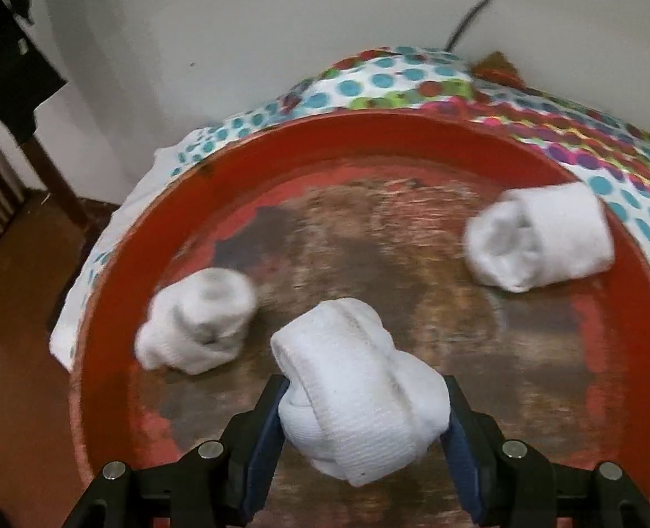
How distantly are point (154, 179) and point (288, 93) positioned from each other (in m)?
0.277

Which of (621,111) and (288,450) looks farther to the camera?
(621,111)

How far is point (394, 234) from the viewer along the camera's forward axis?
0.210 m

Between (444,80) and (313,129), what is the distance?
6.64 inches

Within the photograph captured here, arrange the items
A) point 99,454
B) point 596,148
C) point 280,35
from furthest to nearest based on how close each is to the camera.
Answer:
point 280,35 > point 596,148 > point 99,454

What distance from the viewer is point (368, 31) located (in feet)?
1.251

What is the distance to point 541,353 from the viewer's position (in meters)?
0.150

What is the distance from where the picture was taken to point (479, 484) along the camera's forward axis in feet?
0.192

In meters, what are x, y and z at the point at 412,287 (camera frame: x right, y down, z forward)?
(0.048, 0.013, 0.186)

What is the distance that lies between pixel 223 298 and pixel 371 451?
98 mm

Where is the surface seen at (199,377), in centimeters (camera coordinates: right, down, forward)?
(-7.0, 5.9, 17.0)

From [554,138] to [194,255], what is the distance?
1.090ft

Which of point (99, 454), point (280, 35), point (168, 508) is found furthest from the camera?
point (280, 35)

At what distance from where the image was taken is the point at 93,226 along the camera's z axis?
863 millimetres

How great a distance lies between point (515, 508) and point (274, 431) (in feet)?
0.221

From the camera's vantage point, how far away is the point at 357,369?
0.090m

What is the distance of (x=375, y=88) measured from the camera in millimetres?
307

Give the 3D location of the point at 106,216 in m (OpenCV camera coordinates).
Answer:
(-0.865, -0.202, 1.151)

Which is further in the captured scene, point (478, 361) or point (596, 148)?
point (596, 148)

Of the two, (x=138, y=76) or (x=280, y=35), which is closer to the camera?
(x=280, y=35)

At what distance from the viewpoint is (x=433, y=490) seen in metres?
0.121

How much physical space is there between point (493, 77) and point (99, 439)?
0.488 m

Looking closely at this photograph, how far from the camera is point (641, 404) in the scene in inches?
4.25
